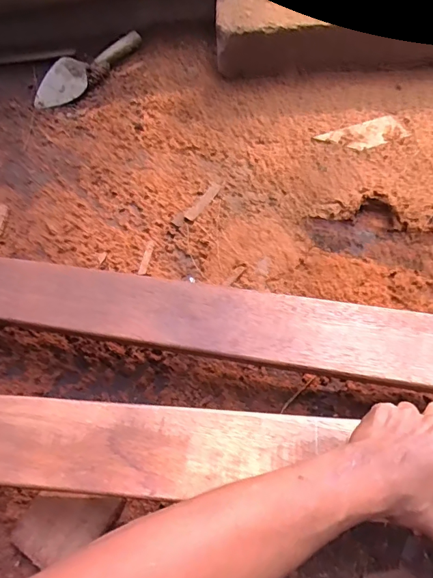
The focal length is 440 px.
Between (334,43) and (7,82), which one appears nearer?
(334,43)

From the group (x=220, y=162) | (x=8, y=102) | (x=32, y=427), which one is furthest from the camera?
(x=8, y=102)

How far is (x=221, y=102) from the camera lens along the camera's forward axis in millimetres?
822

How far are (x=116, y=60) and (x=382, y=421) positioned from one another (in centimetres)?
84.2

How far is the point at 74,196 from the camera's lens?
747mm

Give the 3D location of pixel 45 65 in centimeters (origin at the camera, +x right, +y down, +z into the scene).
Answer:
(-34.4, -44.8, 88.3)

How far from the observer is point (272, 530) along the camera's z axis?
29.2 centimetres

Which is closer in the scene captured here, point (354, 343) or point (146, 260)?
point (354, 343)

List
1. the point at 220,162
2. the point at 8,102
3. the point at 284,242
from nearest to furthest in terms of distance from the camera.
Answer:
the point at 284,242 → the point at 220,162 → the point at 8,102

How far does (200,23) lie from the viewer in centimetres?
97.2

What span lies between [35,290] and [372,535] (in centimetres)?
47.8

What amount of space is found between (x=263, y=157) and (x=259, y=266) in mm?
220

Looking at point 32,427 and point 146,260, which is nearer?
point 32,427

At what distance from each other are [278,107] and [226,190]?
21.5cm

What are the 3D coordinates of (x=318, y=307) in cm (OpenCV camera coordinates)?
(11.9, 2.1, 51.4)

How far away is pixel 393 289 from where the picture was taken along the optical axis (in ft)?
1.970

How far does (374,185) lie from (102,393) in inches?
20.02

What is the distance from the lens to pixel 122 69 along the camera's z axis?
888mm

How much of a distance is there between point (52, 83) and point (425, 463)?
0.881 m

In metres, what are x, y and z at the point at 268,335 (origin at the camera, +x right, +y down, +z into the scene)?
(0.059, 0.053, 0.498)

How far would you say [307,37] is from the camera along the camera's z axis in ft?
2.570

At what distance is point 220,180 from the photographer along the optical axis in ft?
2.406

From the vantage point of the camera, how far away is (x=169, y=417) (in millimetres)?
450
